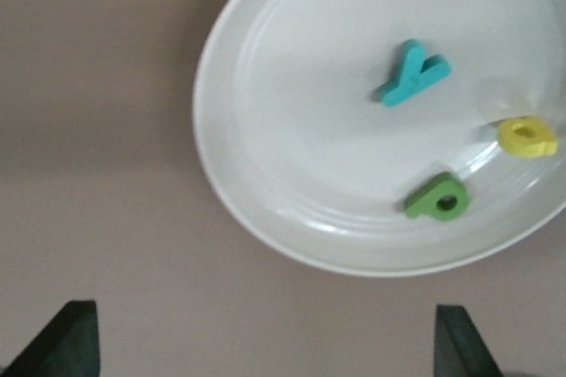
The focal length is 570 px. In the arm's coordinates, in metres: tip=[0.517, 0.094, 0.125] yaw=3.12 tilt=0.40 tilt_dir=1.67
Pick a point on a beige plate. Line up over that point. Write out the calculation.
Beige plate: pixel (321, 92)
Spot straight below the gripper: (270, 108)
Gap right in the image ≈ 0.024 m
Gap up in the image ≈ 0.007 m
Image right, in the arm's axes = (cos(yaw), sin(yaw)) = (cos(3.12), sin(3.12)) = (-1.000, 0.022)
Image up, in the arm's axes = (-sin(yaw), cos(yaw)) = (-0.022, -1.000)
Move = gap right · image right + gap up · image up = 0.024 · (-1.000, 0.022) + 0.007 · (-0.022, -1.000) = (-0.024, -0.006) m
New position = tip + move = (0.517, 0.094) + (-0.024, -0.006) = (0.493, 0.088) m
Length of the move = √((-0.024)² + (-0.006)²) = 0.025 m
Lined up to begin with (within 0.02 m)? 0.025 ≥ 0.02, so no
